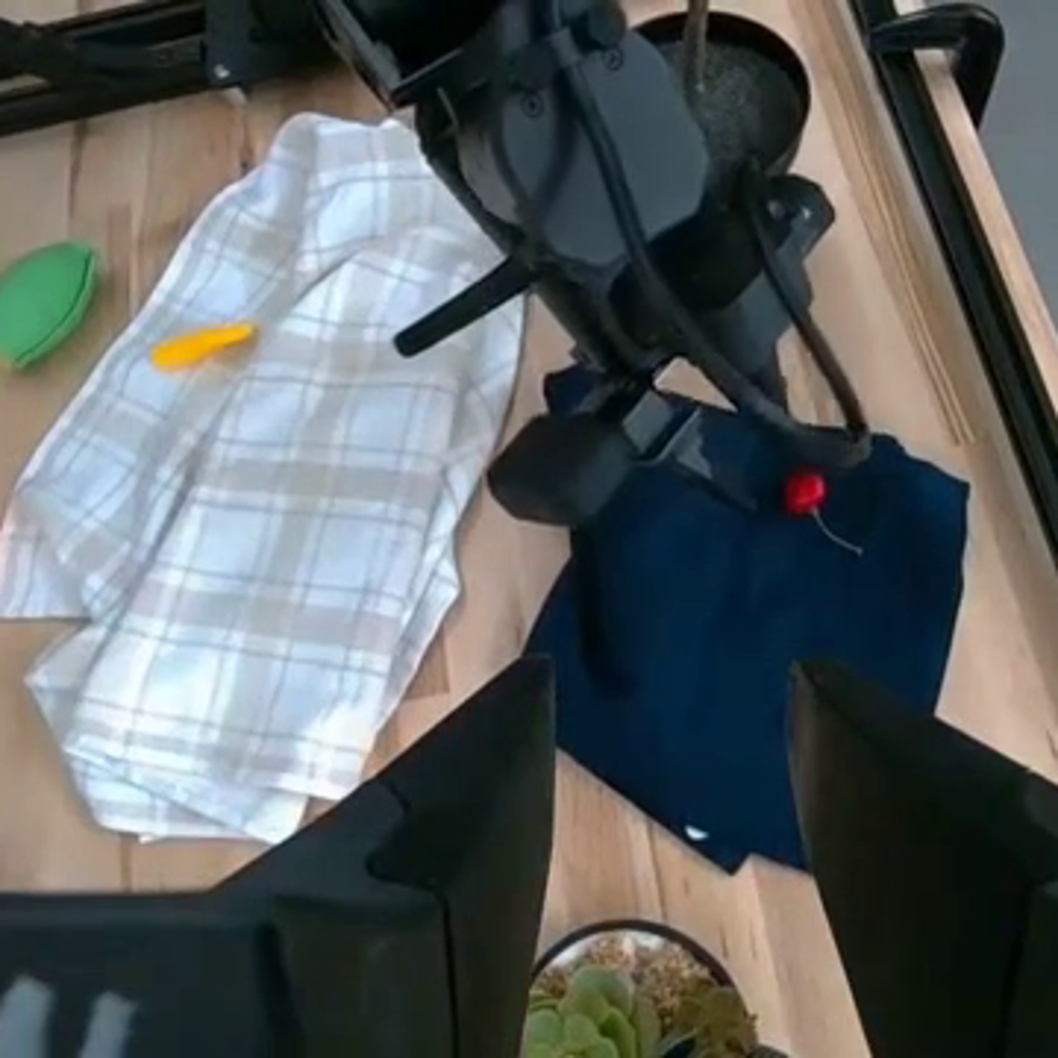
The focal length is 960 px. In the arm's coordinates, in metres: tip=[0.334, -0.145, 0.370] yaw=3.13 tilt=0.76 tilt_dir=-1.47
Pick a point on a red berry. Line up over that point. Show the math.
Red berry: at (803, 495)
Spot straight below the gripper: (700, 865)
Gap right in the image ≈ 0.060 m
Gap up in the image ≈ 0.181 m
Image right, in the arm's axes = (cos(yaw), sin(yaw)) = (cos(3.13), sin(3.13)) = (-1.000, 0.012)
Image up, in the arm's axes = (-sin(yaw), cos(yaw)) = (-0.012, -1.000)
Move = gap right · image right + gap up · image up = 0.060 · (-1.000, 0.012) + 0.181 · (-0.012, -1.000) = (-0.062, -0.180) m
Goal = tip + move = (0.334, -0.145) + (-0.062, -0.180) = (0.272, -0.325) m
Length of the move = √((-0.062)² + (-0.180)²) = 0.190 m
Lined up to begin with (within 0.02 m)? 0.190 ≥ 0.02, so no
